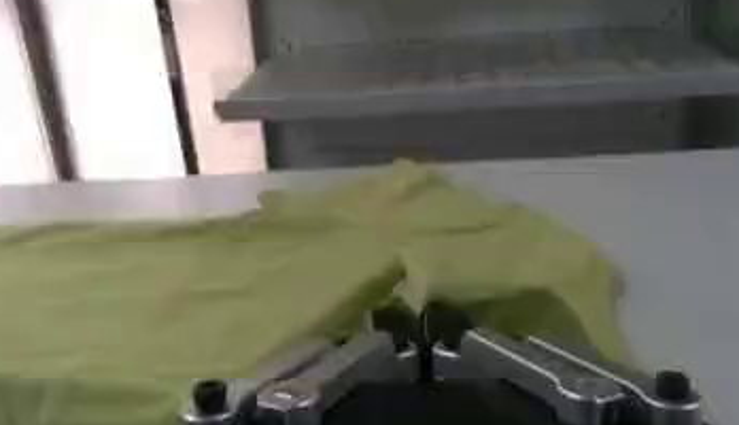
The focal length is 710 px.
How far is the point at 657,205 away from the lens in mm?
514

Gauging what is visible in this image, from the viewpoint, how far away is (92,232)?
56.3 centimetres

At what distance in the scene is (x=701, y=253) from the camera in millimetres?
440

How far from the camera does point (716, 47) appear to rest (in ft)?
4.016

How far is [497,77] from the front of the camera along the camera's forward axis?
117.4cm

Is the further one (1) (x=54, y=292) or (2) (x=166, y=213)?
(2) (x=166, y=213)

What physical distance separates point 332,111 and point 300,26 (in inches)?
15.48

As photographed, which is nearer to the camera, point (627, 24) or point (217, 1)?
point (627, 24)

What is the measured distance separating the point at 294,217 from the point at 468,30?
1032 millimetres

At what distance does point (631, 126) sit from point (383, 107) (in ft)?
1.998

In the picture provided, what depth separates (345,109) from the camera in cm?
118.6

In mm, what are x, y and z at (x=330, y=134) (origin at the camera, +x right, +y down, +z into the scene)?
(-86, -174, 1570)

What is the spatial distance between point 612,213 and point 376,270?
18.2 cm

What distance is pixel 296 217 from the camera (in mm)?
545

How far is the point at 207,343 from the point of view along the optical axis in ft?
1.320

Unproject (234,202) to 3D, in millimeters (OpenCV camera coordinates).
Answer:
(-114, -9, 605)

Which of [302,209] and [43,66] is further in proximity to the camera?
[43,66]
